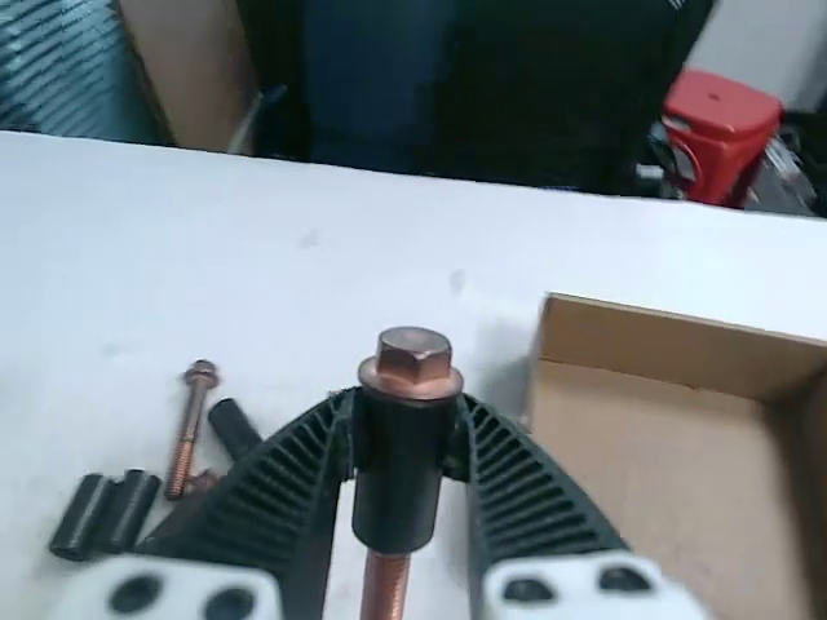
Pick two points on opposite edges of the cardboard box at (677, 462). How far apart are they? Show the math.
Actual size ≈ 12.4 cm
Endpoints: (677, 315), (677, 578)
Size in pixels = 578 − 315 = 263 px
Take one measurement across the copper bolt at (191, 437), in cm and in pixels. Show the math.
Actual size ≈ 7.4 cm
Endpoints: (182, 496), (203, 361)
Size in pixels = √((203 − 182)² + (496 − 361)²) = 137 px
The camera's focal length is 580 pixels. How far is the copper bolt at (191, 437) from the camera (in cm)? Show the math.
Distance from the camera = focal length × actual size / size in pixels = 580 × 7.4 / 137 = 31.3 cm
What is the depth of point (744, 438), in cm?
31.0
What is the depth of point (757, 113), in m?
1.15
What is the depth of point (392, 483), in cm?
12.3
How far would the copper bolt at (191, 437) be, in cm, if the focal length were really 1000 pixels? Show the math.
Distance from the camera = focal length × actual size / size in pixels = 1000 × 7.4 / 137 = 54.0 cm
